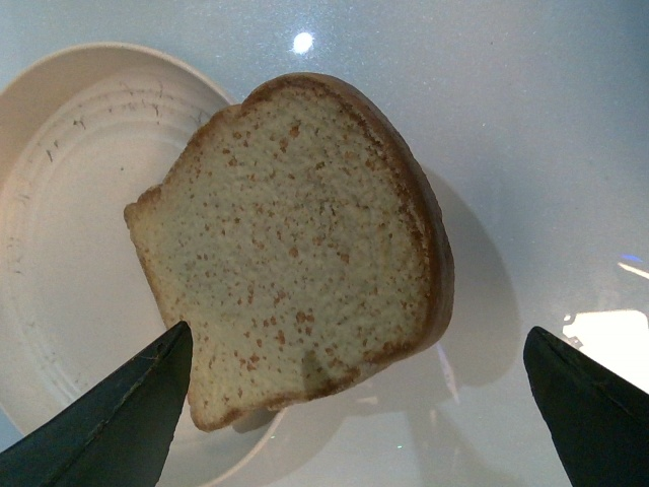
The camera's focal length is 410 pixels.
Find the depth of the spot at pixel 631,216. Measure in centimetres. Around 15.8 centimetres.
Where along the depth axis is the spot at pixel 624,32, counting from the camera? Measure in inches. About 6.1 inches.
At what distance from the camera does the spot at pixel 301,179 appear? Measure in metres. About 0.131 metres.
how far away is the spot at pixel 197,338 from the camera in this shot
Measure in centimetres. Depth: 17.5 centimetres.
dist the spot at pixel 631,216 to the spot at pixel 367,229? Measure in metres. The distance is about 0.115 metres.
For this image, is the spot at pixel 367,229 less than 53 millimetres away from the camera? no
